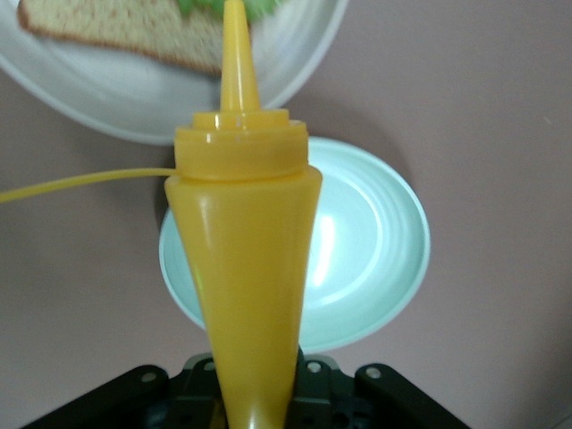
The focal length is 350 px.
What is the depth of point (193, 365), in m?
0.117
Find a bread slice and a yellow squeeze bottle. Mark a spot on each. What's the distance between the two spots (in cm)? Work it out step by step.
Bread slice: pixel (147, 27), depth ≈ 17.7 cm
Yellow squeeze bottle: pixel (243, 192), depth ≈ 8.4 cm
Difference in the image plane ≈ 11.1 cm
Depth difference = 17.7 - 8.4 = 9.3 cm
Distance = sqrt(difference in the image plane^2 + depth difference^2) = sqrt(11.1^2 + 9.3^2) = 14.5 cm
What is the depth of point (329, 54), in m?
0.208
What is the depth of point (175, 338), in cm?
33.8
